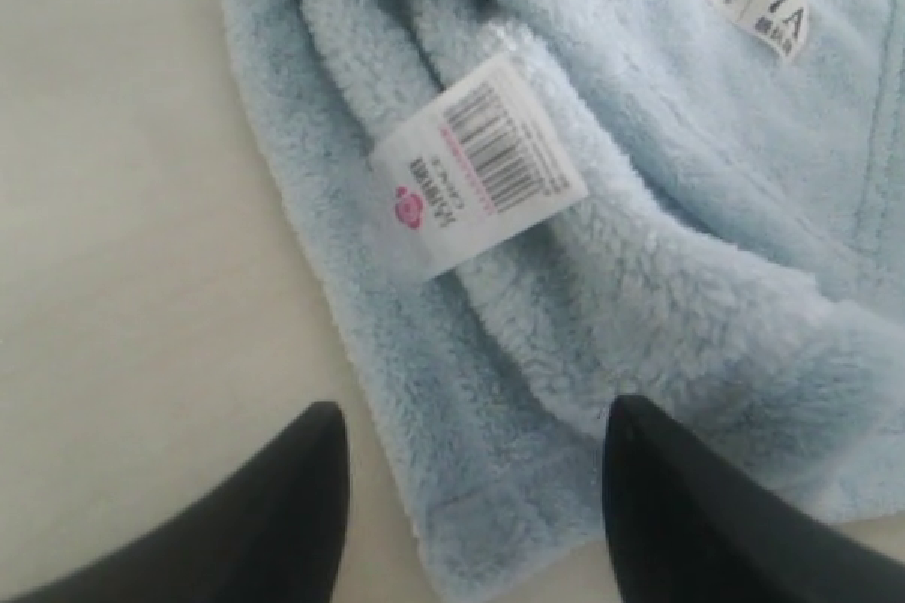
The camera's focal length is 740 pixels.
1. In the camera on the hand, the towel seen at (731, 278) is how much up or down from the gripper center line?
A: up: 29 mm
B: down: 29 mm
A: up: 29 mm
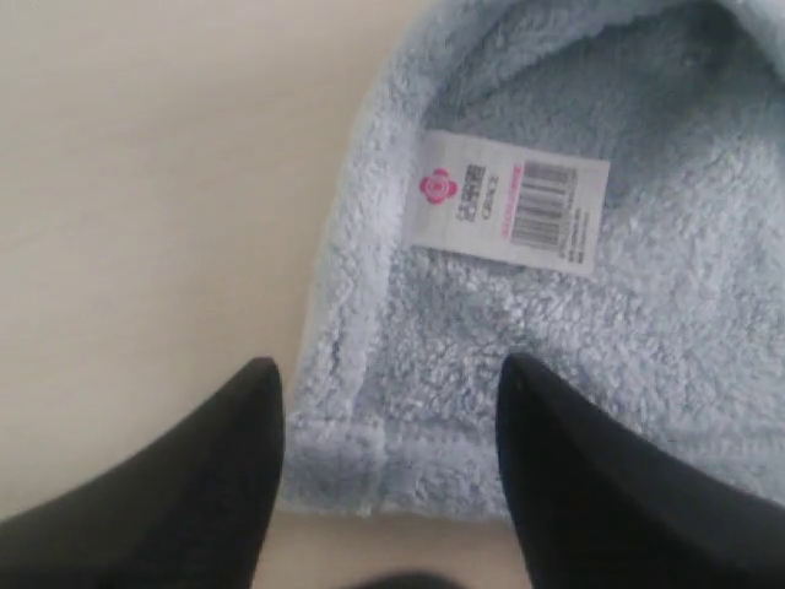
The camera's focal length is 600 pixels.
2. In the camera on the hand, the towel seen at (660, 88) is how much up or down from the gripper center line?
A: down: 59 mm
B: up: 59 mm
B: up: 59 mm
